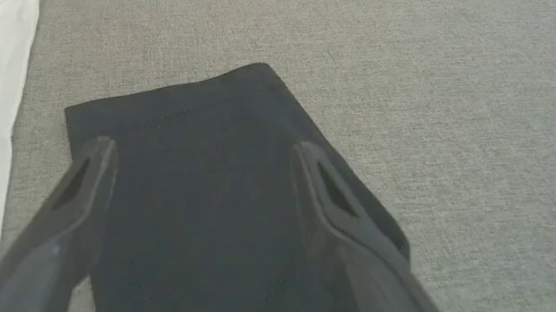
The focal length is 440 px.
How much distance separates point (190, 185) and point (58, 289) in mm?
99

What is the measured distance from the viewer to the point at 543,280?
0.177m

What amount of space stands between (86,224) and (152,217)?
0.253ft

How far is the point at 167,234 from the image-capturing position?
15.6 centimetres

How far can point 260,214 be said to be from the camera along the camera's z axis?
0.543ft

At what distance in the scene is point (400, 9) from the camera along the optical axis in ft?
0.901

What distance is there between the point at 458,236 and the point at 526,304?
0.094ft

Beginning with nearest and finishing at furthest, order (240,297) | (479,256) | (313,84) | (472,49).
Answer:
(240,297), (479,256), (313,84), (472,49)

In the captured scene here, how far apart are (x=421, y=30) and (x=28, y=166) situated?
0.217 m

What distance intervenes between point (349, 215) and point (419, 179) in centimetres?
11.0

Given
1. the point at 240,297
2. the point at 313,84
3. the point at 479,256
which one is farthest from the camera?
the point at 313,84

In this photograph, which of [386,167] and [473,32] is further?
[473,32]

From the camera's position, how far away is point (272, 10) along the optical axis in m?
0.261

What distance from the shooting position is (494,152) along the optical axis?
0.209 m

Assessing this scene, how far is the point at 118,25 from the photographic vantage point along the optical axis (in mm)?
237

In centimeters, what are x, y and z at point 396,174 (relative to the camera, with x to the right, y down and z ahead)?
(4.7, 0.7, 19.3)

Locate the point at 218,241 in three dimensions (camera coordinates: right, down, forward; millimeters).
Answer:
(-21, 30, 157)

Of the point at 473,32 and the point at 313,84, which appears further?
the point at 473,32

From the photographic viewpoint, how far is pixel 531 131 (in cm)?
22.1

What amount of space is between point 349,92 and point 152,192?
107 millimetres

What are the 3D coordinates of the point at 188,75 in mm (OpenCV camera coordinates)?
(-44, -40, 214)

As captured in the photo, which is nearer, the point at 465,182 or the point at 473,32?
the point at 465,182

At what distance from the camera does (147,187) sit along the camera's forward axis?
16.6cm
